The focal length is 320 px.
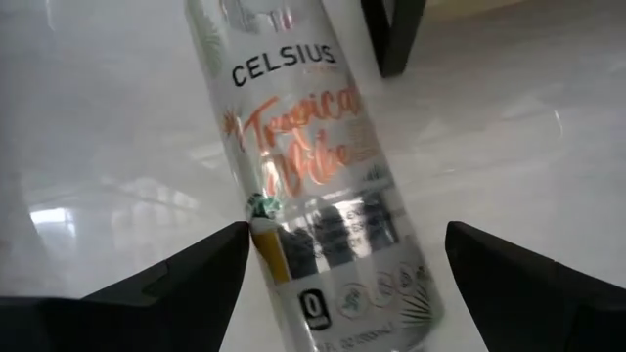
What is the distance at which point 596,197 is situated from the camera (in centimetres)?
14.5

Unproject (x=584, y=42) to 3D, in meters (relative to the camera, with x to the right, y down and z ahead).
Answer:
(0.135, -0.069, 0.157)

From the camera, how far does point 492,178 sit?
0.497 feet

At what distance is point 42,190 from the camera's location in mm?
179

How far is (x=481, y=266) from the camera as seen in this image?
0.086m

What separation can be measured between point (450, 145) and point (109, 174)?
18.4 cm

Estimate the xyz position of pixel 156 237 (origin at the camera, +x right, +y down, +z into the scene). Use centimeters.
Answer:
(-8.4, 3.1, 16.7)

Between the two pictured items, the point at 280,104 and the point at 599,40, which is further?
the point at 599,40

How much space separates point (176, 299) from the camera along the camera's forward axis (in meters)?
0.063

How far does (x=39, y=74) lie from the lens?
0.192 m

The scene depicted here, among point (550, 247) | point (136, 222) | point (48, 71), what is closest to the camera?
point (550, 247)

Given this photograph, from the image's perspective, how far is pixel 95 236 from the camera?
171mm

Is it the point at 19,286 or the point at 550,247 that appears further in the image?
the point at 19,286

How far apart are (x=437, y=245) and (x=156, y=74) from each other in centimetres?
17.9

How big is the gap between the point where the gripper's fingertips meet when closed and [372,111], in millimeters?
79

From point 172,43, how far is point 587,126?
0.224 metres

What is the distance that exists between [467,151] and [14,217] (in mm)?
250

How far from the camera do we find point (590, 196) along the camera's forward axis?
14.5cm

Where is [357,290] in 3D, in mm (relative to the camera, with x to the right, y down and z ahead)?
(12, 31, 89)

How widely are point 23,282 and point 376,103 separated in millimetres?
213

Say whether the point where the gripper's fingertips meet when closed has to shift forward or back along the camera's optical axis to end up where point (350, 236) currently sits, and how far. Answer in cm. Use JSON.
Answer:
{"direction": "back", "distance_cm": 1.9}

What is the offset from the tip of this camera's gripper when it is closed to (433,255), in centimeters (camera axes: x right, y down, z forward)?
(4.6, 1.7, 4.0)

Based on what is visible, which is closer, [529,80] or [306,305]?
[306,305]

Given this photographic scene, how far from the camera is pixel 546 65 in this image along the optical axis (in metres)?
0.158

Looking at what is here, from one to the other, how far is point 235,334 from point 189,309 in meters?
0.100

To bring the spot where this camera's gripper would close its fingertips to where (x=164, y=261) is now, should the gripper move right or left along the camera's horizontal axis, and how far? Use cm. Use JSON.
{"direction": "left", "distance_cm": 4.6}

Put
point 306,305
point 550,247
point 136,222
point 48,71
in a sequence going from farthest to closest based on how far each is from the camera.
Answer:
point 48,71 > point 136,222 > point 550,247 > point 306,305
